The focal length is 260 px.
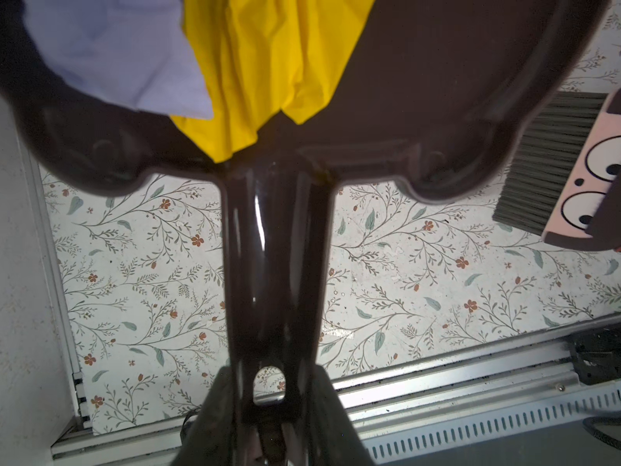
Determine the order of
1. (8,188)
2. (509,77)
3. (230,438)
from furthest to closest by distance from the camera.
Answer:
(8,188), (509,77), (230,438)

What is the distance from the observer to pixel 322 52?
6.6 centimetres

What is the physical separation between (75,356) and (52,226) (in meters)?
0.205

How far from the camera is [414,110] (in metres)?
0.079

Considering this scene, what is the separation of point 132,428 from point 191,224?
32.3cm

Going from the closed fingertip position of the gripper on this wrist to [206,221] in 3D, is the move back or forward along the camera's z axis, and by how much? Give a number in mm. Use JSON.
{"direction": "forward", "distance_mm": 306}

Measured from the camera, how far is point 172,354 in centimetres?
39.0

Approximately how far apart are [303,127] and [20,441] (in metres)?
0.585

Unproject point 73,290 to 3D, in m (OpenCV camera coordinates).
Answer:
(-0.385, 0.087, 0.370)

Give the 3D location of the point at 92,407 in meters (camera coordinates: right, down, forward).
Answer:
(-0.352, 0.264, 0.372)

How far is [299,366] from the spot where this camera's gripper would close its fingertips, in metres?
0.016

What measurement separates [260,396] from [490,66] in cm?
37.5

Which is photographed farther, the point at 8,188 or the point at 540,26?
the point at 8,188

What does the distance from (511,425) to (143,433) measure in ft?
1.881

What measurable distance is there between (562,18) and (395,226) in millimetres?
366

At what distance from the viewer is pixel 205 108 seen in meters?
0.062

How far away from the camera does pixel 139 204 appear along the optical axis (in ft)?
1.265

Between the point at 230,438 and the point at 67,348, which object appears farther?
the point at 67,348

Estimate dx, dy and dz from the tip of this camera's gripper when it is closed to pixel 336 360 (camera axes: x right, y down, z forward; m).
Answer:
(0.053, 0.138, 0.330)

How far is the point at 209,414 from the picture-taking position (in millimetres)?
62

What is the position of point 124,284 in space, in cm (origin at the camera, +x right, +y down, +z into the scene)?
(-30.1, 7.7, 38.1)

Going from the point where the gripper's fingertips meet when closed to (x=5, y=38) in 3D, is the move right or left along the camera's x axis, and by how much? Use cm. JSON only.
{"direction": "left", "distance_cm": 5.5}

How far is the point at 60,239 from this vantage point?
0.367 metres

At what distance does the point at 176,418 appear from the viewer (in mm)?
391

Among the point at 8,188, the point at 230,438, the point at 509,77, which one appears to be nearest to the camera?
the point at 230,438

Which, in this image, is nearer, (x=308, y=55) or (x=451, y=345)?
(x=308, y=55)

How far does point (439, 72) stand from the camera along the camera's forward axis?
7.8 cm
